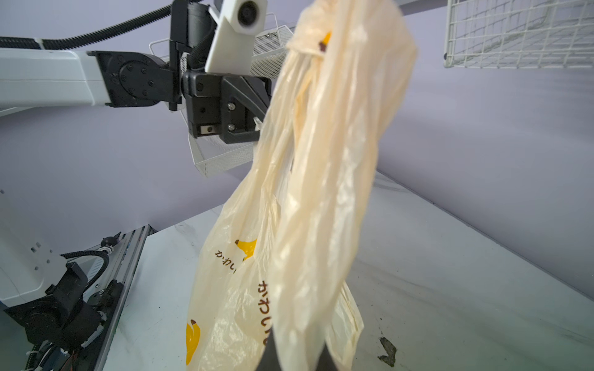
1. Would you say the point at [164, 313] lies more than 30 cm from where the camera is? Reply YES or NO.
YES.
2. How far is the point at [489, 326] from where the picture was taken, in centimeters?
I'd estimate 28.5 cm.
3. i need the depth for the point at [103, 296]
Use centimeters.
Looks like 46.1 cm.
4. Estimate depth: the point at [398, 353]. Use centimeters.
Around 28.5 cm.
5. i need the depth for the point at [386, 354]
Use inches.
Roughly 11.3 in.
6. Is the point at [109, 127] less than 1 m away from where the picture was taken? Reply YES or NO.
YES.
